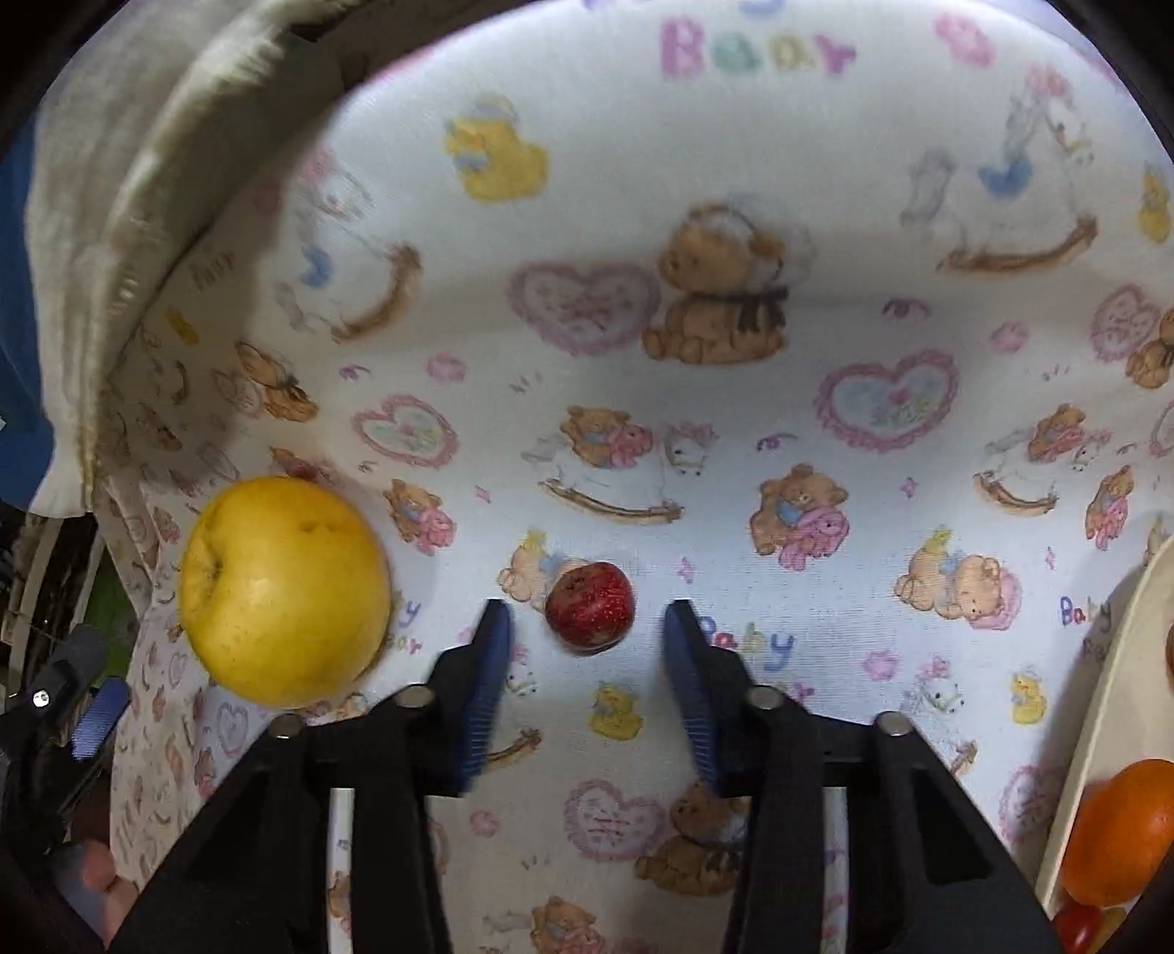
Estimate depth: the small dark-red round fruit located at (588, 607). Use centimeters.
12.1 cm from the camera.
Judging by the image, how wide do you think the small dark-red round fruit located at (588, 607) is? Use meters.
Roughly 0.026 m.
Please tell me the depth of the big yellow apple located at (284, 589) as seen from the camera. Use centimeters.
10.8 cm.
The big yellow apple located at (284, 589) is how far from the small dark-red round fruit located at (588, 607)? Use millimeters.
Roughly 90 mm in a straight line.
